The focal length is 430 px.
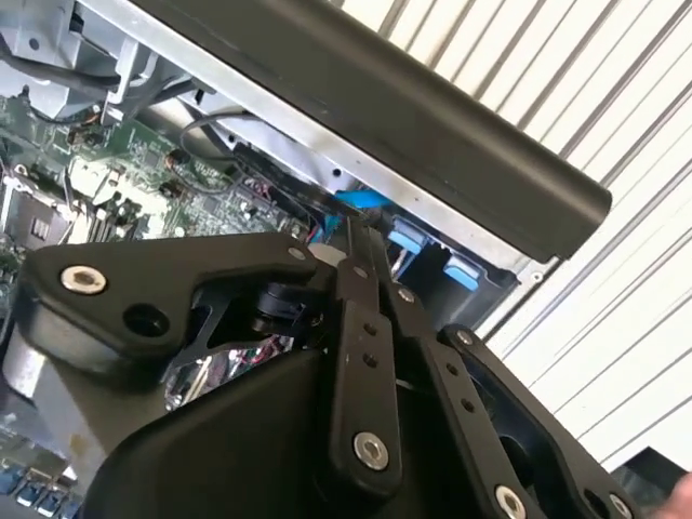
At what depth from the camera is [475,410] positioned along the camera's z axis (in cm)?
8.5

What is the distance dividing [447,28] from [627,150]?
0.514 feet

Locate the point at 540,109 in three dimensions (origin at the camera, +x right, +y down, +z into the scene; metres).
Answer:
(0.141, -0.106, 0.305)

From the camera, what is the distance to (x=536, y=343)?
384 mm

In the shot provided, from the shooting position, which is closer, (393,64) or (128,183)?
(393,64)

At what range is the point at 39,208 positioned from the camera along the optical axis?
382mm

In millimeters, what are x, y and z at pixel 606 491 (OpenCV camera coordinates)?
(52, 47, 84)

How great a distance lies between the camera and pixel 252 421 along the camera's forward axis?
0.068 metres

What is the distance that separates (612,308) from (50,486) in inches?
20.08

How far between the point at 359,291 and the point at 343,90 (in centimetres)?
8.7

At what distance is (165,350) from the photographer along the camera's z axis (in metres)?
0.068

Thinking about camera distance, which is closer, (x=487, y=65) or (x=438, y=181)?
(x=438, y=181)

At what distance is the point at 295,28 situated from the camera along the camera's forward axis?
155mm

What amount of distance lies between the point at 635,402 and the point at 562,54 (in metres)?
0.316

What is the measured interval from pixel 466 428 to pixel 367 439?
0.021m

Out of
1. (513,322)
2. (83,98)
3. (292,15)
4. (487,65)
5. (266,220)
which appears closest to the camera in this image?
(292,15)

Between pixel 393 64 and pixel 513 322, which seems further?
pixel 513 322

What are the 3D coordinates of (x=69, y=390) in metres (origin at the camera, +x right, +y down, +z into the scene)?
(-0.042, 0.020, 0.064)

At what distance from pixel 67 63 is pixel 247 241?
8.74 inches

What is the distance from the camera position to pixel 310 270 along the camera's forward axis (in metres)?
0.112

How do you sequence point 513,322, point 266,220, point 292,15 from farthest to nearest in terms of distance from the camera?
1. point 513,322
2. point 266,220
3. point 292,15

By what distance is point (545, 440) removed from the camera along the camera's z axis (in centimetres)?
9.3

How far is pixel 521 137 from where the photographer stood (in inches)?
6.52
